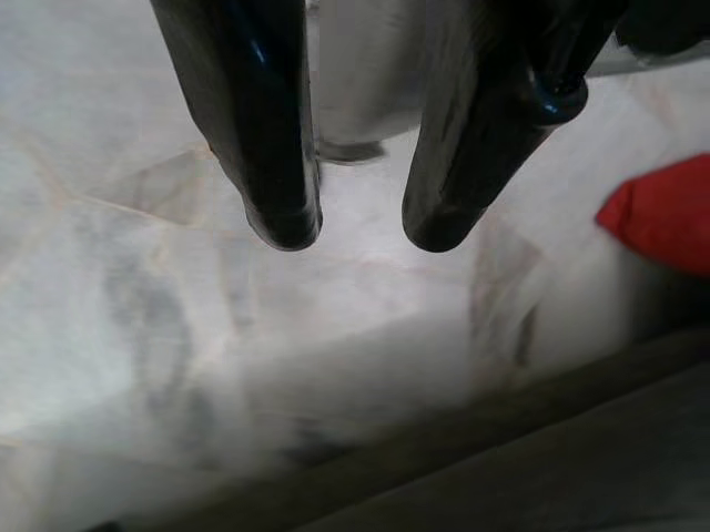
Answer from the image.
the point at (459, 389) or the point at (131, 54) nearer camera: The point at (131, 54)
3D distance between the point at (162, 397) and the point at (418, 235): 60.8 centimetres
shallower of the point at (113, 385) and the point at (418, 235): The point at (418, 235)
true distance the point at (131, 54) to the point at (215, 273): 30.0 centimetres
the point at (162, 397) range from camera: 59.7 centimetres
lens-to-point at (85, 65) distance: 54.9 centimetres
